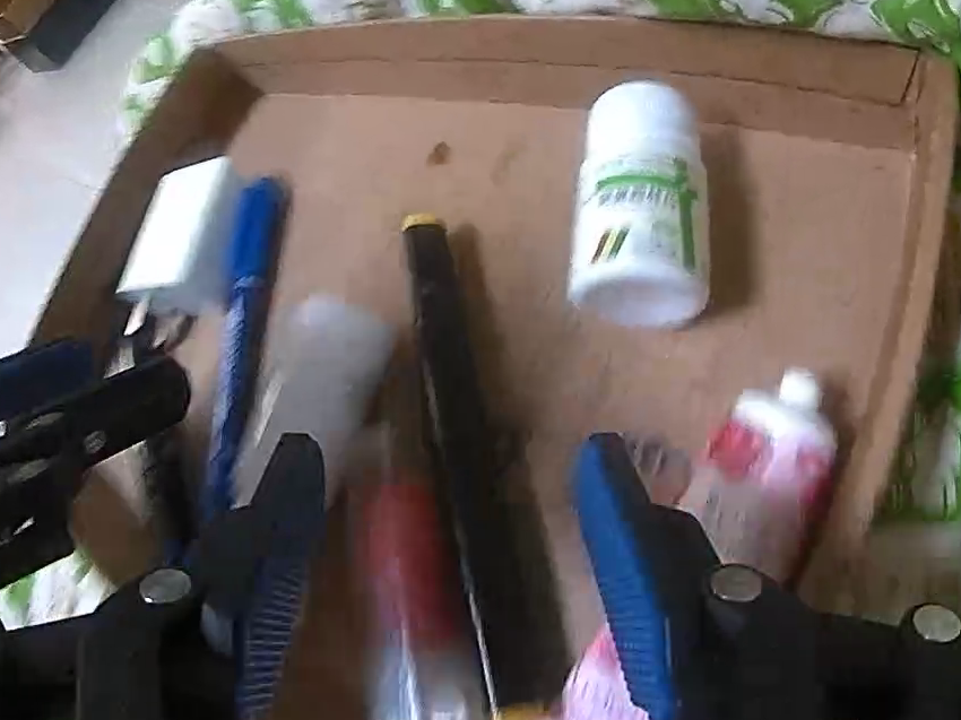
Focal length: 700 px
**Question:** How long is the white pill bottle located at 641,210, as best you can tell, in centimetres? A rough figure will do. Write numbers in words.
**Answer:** seven centimetres

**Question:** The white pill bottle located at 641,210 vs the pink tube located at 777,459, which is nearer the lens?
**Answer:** the pink tube

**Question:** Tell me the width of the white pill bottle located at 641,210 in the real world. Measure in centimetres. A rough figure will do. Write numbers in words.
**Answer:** three centimetres

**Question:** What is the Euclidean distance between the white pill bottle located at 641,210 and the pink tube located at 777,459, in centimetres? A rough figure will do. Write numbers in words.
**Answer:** seven centimetres

